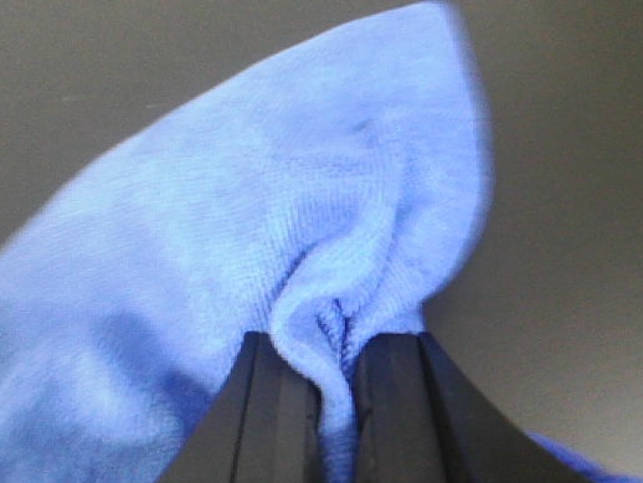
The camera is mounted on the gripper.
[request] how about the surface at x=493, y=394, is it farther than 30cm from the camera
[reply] No.
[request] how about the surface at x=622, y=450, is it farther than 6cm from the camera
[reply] Yes.
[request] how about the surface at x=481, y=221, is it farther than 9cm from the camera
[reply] Yes.
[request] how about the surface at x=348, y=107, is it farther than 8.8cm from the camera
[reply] Yes.
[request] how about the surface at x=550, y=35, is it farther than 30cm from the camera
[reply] No.
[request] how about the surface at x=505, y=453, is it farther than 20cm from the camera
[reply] No.
